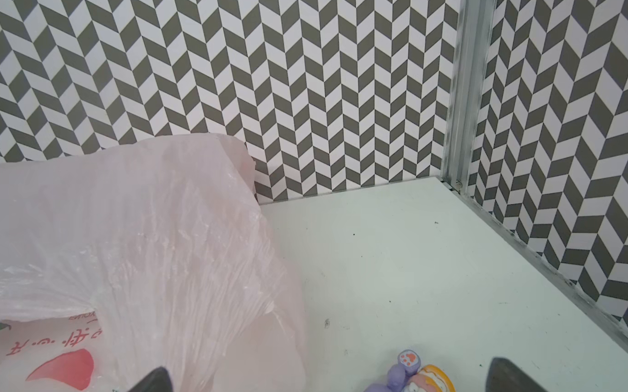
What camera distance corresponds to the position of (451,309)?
28.1 cm

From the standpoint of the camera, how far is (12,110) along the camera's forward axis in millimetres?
369

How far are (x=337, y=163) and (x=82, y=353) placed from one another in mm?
374

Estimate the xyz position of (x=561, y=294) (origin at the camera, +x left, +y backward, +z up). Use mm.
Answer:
(-226, -289, -84)

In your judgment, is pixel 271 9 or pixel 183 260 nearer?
pixel 183 260

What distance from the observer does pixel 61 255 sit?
0.502 feet

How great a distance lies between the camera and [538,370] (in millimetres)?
234

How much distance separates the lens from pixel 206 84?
0.402m

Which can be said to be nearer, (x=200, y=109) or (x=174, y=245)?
(x=174, y=245)

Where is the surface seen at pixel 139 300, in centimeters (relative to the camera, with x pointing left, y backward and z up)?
(8.2, -14.1, -4.6)

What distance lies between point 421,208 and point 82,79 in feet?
1.508

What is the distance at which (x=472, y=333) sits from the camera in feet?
0.855

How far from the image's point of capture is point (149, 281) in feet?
0.480

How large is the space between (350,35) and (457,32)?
14.7 centimetres

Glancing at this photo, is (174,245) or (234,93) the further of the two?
(234,93)

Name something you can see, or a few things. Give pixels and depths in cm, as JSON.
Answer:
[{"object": "bag", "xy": [86, 254], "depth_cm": 15.4}]

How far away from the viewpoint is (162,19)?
36.1 cm

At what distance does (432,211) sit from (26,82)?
0.529 metres
